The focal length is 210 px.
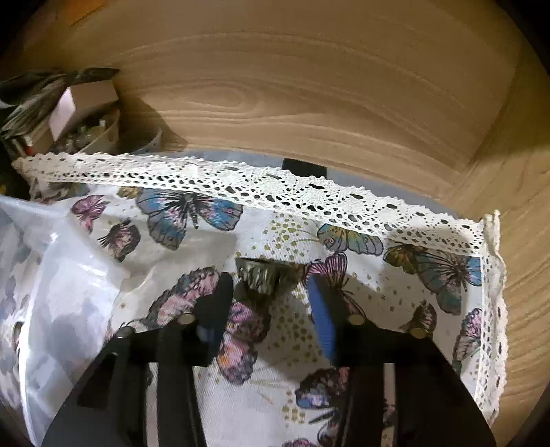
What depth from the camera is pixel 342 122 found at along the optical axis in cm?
17.6

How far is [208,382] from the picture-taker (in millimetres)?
95

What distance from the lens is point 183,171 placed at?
6.14 inches

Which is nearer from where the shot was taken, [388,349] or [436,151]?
[388,349]

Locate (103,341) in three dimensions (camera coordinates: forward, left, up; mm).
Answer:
(95, 111, -76)

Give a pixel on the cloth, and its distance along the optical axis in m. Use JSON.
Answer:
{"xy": [378, 275], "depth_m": 0.137}

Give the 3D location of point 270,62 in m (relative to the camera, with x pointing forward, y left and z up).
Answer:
(0.142, -0.001, 0.142)

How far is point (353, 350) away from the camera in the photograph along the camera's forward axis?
0.219 ft

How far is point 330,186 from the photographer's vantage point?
0.493 ft

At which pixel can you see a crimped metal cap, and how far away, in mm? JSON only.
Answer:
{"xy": [264, 279], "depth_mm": 113}

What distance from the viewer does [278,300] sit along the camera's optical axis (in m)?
0.13

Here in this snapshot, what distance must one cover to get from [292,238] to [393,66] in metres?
0.17

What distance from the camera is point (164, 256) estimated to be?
0.442 ft

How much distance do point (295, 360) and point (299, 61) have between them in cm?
22.0

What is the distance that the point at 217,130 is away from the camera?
0.21 m

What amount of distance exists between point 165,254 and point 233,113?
14.9cm

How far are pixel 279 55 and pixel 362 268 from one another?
0.18 m

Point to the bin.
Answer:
[51,275]

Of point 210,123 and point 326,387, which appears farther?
point 210,123

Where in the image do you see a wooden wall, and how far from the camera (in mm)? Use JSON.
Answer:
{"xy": [309, 102], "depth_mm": 168}

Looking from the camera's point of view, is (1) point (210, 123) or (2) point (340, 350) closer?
(2) point (340, 350)
